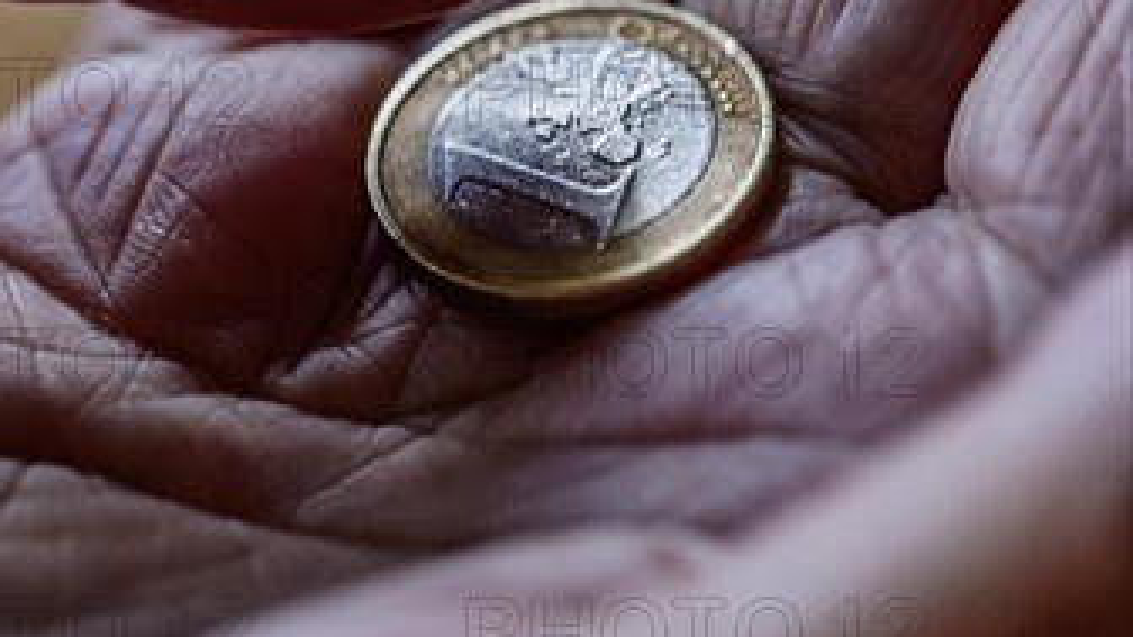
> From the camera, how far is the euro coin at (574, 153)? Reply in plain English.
Roughly 19.6cm.
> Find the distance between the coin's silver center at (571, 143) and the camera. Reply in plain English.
Depth: 19.7cm.
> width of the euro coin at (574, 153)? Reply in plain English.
Around 2.3cm across.
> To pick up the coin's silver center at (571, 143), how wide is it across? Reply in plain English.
I'd put it at 1.6cm.
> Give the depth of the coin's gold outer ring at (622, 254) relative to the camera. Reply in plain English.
18.7cm.
